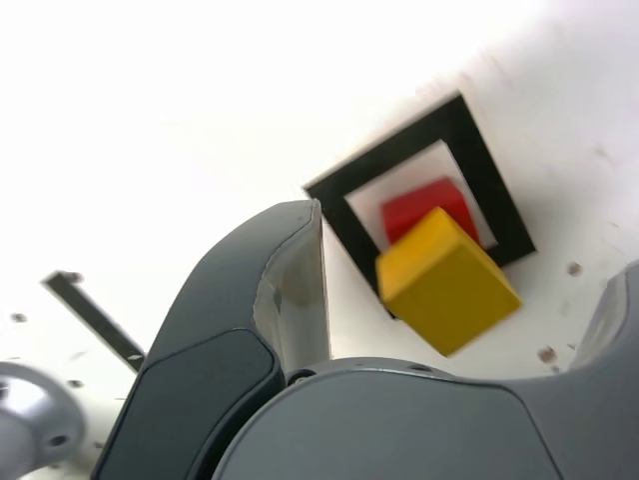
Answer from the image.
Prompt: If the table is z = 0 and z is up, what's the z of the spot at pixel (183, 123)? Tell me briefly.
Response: Its height is 0.000 meters.

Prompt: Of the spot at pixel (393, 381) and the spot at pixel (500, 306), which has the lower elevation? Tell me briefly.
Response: The spot at pixel (500, 306) is lower.

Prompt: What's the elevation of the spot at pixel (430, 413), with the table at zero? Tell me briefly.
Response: Its height is 0.175 meters.

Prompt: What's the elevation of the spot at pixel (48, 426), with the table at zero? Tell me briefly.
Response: It's 0.017 meters up.

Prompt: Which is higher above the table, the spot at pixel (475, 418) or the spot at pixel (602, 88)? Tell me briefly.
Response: The spot at pixel (475, 418) is higher.

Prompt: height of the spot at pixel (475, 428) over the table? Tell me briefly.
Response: Its height is 0.177 meters.

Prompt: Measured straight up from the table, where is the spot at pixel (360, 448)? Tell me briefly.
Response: It's 0.180 meters up.

